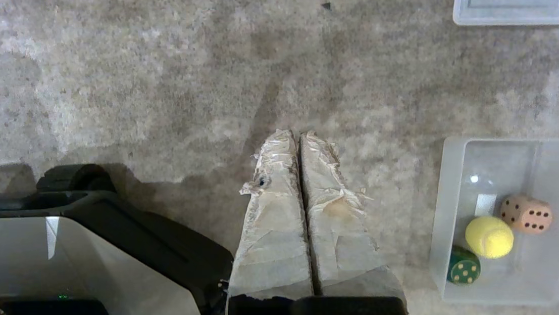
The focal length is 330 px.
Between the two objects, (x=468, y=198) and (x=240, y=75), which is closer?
(x=240, y=75)

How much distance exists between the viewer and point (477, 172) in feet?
1.845

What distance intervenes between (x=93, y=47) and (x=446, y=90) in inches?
22.59

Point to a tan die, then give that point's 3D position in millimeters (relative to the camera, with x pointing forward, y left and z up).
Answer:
(525,213), at (522, -386, -88)

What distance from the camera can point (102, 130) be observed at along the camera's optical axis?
21.83 inches

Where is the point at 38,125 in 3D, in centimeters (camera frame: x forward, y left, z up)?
(55.5, 42.2, 5.5)

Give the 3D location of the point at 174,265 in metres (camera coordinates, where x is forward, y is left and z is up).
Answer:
(0.369, 0.120, -0.124)

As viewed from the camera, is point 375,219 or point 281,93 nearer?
point 281,93

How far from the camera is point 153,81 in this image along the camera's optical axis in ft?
1.750

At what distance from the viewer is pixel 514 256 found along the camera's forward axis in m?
0.594

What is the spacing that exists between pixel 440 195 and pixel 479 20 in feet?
0.916

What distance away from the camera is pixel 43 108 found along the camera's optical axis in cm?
54.7

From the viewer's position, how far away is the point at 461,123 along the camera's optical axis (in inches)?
21.34

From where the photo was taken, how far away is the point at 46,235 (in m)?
0.323

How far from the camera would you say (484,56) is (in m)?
0.517

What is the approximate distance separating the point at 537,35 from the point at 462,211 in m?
0.298

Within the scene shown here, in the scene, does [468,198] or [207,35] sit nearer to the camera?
[207,35]

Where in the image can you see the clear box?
(451, 179)

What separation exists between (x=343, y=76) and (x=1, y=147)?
61.1 centimetres
